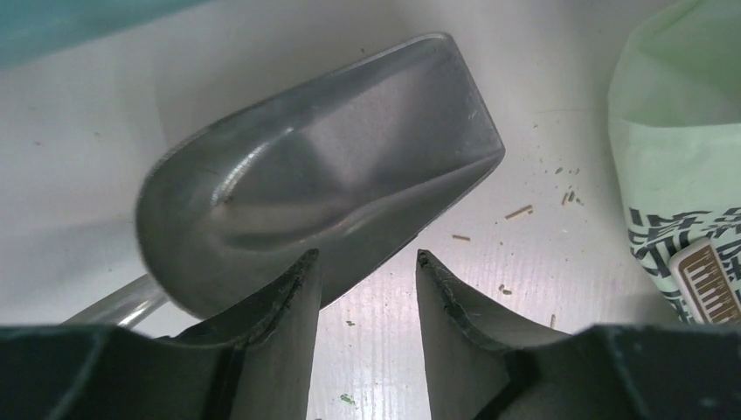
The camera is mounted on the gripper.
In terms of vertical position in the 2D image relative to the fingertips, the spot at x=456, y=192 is further up.
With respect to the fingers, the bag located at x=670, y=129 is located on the right.
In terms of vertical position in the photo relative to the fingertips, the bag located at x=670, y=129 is further up.
